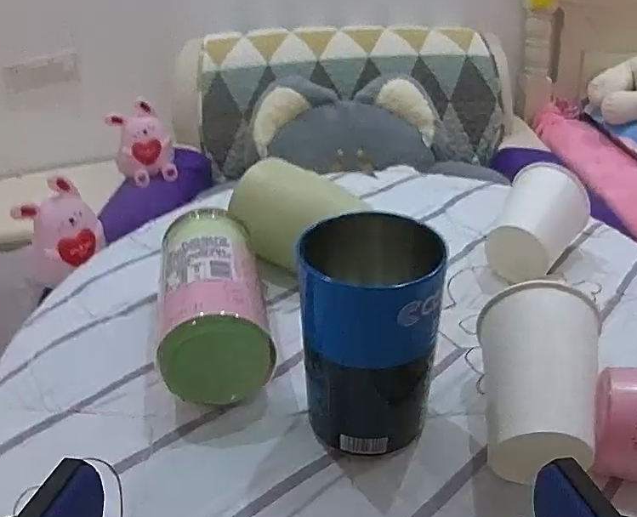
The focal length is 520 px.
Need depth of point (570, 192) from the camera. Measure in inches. 15.0 inches
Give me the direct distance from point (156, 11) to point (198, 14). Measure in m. 0.109 metres
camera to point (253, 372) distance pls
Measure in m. 0.281 metres
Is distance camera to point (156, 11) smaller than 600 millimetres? No
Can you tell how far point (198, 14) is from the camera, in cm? 116.9 centimetres
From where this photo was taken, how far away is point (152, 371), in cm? 31.4 centimetres
